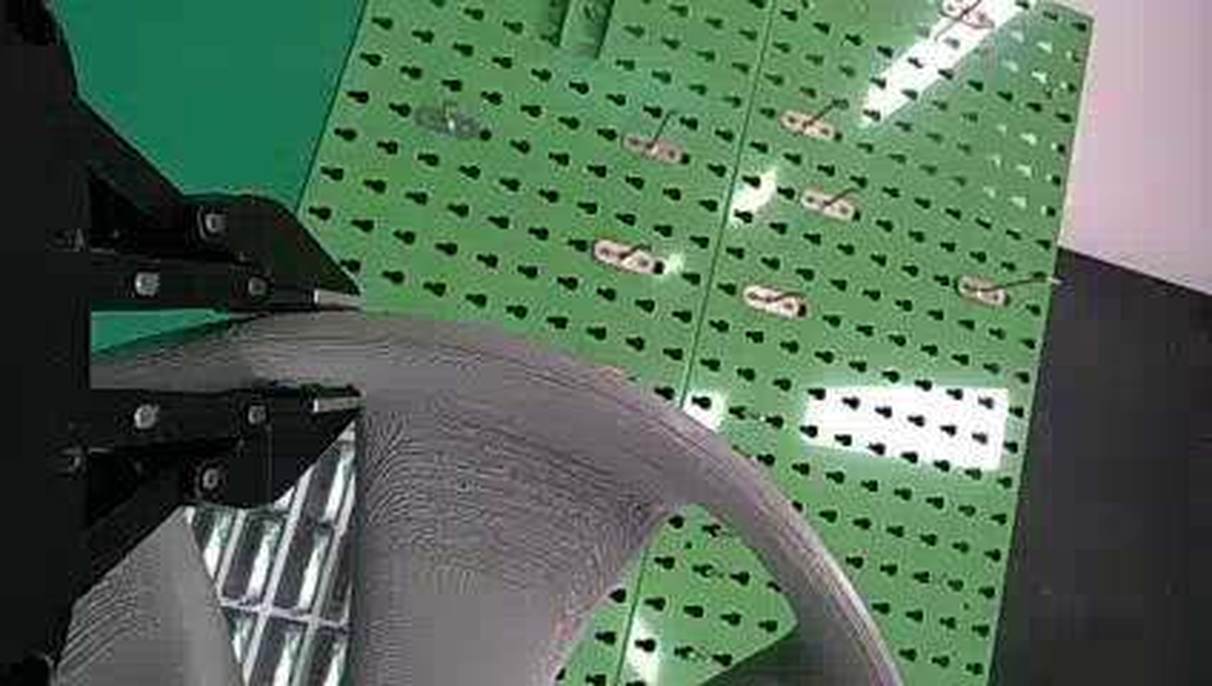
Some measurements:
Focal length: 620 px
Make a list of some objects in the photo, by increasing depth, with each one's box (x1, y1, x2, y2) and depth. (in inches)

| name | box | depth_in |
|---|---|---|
| silver metal grille | [186, 432, 354, 686] | 20.6 |
| metal pegboard hook | [414, 100, 480, 140] | 28.9 |
| metal pegboard hook | [595, 240, 663, 274] | 29.9 |
| metal pegboard hook | [743, 286, 806, 317] | 31.0 |
| green metal pegboard | [303, 0, 1089, 686] | 31.3 |
| metal pegboard hook | [958, 272, 1060, 309] | 32.9 |

